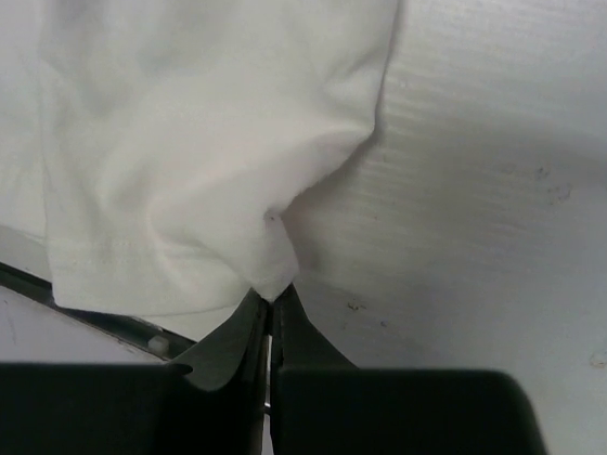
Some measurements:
- camera to the spot at 214,133 distance pls
Options: 13.9 cm | 29.5 cm
- 13.9 cm
- camera to the spot at 591,286 distance pls
Options: 68.0 cm | 12.0 cm | 21.4 cm | 38.2 cm
- 12.0 cm
- camera to the spot at 388,242 distance pls
Options: 21.3 cm | 13.5 cm
- 13.5 cm
- camera to the spot at 400,288 distance pls
Options: 13.9 cm | 25.3 cm | 7.6 cm | 46.0 cm
- 13.9 cm
- camera to the spot at 231,24 distance pls
Options: 12.5 cm | 24.6 cm
- 12.5 cm
- camera to the spot at 27,153 distance pls
Options: 17.3 cm | 34.8 cm | 49.3 cm | 24.6 cm
- 17.3 cm
